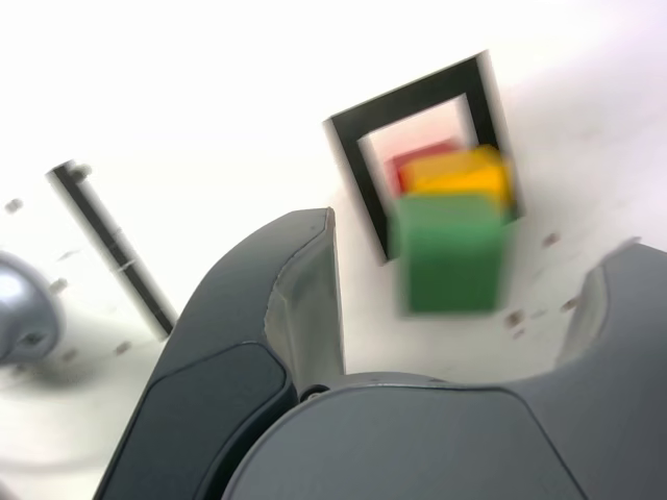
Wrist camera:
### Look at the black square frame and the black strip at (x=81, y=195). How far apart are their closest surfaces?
168 mm

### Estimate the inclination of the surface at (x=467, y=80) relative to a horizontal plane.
0°

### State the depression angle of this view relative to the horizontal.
65°

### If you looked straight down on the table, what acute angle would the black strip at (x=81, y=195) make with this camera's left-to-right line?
65°

